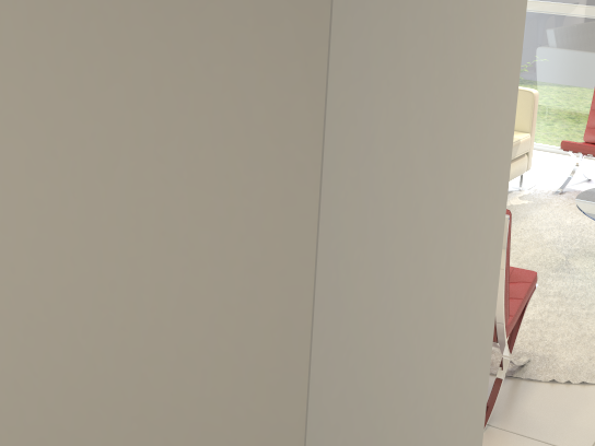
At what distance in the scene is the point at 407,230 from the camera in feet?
5.45

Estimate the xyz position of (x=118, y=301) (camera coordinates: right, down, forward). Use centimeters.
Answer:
(-29, 13, 163)

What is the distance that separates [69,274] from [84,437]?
0.29 m

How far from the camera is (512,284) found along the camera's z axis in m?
3.92

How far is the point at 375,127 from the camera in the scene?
148 cm

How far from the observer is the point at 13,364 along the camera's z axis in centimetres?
181

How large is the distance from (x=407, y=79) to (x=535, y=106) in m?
5.35

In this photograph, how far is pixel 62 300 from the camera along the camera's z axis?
1.70 m

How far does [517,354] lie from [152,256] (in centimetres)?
288

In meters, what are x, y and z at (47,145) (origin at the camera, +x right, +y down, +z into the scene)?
(-0.41, -0.13, 1.64)

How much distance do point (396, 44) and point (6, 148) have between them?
2.30 feet

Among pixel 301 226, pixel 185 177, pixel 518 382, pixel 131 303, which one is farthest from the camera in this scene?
pixel 518 382

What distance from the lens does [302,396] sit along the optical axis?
1.47 metres

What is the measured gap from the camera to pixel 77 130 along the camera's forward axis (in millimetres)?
1599

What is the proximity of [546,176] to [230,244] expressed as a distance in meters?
6.20

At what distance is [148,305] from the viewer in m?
1.60

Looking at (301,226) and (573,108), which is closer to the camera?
(301,226)

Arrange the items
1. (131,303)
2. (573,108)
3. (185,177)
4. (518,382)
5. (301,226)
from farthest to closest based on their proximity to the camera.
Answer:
1. (573,108)
2. (518,382)
3. (131,303)
4. (185,177)
5. (301,226)

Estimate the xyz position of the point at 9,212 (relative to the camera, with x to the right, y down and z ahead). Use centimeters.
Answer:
(-50, -2, 173)

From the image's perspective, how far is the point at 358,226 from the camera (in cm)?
150

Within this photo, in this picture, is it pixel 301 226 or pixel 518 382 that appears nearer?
pixel 301 226

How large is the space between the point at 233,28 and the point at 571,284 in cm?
398

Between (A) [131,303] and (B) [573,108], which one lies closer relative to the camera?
(A) [131,303]
